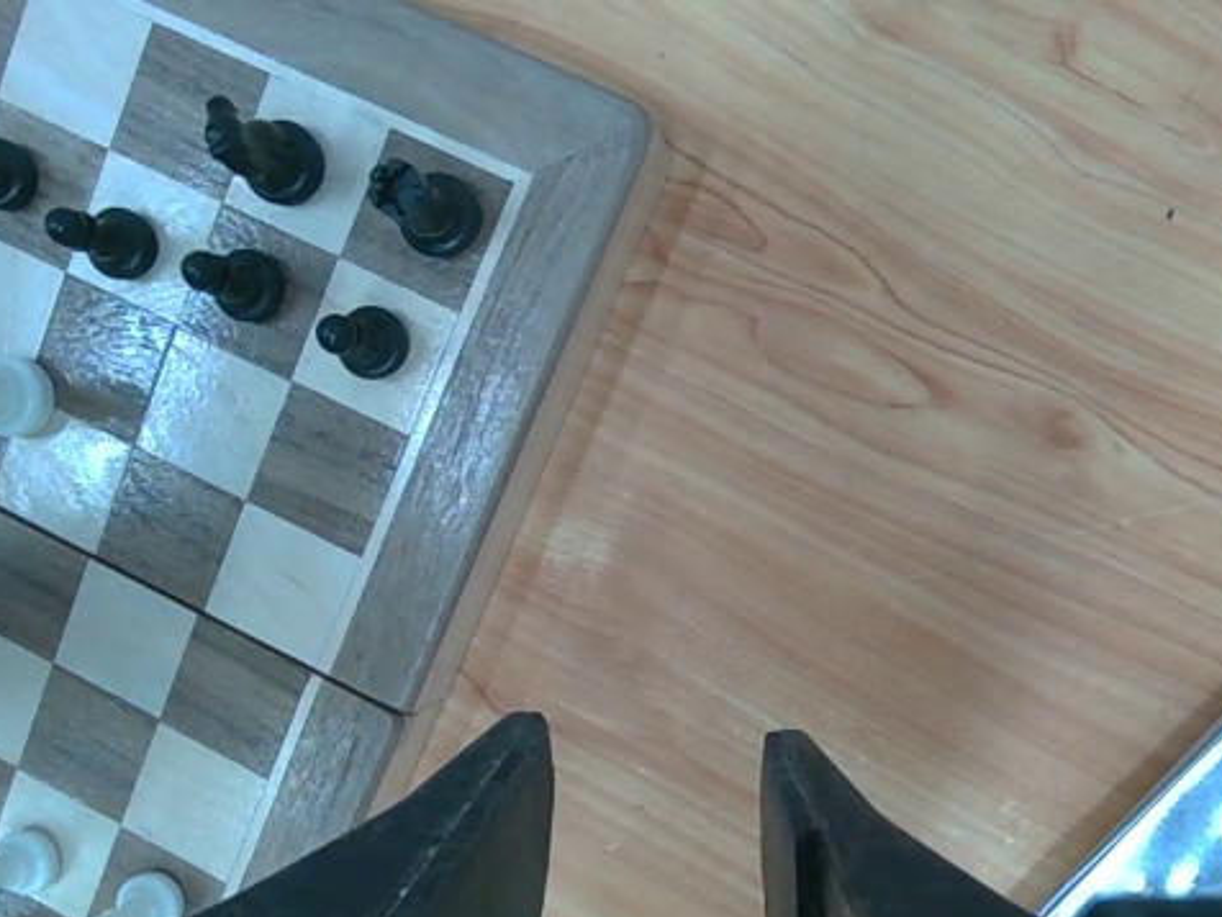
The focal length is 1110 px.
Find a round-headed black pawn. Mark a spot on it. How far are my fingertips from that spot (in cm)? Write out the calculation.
Where the fingertips would meet: pixel (651, 743), depth ~ 14.9 cm
Round-headed black pawn: pixel (363, 335), depth ~ 23.8 cm
Forward = object depth - fingertip depth = 23.8 - 14.9 = 8.9 cm
Right of the fingertips ~ -6.6 cm
Down from the fingertips ~ -7.7 cm
Total distance = sqrt(forward**2 + right**2 + down**2) = sqrt(8.9**2 + (-6.6)**2 + (-7.7)**2) = 13.5 cm
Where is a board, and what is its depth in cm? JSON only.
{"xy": [286, 499], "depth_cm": 25.1}
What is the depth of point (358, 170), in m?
0.24
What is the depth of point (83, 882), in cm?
27.2
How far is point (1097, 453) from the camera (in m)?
0.25
